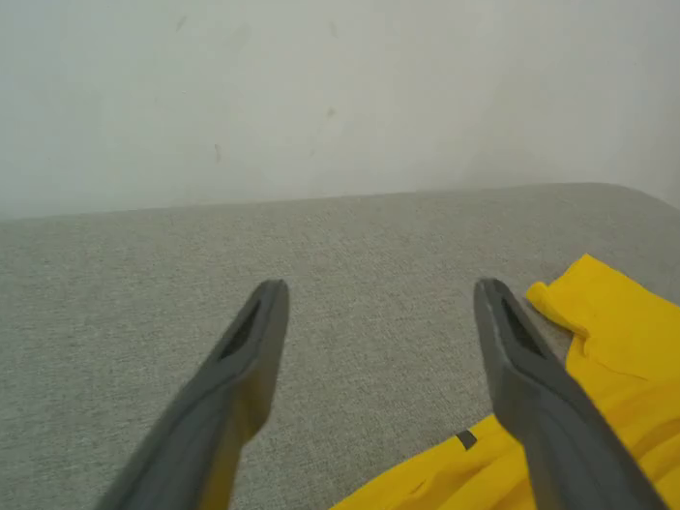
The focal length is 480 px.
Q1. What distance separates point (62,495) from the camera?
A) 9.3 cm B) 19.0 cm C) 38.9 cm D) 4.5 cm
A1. B

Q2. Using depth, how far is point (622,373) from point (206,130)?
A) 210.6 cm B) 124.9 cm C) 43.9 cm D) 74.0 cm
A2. C

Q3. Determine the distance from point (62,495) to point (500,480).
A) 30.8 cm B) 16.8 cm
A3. B

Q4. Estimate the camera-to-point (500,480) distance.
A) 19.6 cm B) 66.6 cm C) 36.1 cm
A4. A

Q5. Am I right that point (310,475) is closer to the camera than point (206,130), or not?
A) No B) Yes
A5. B

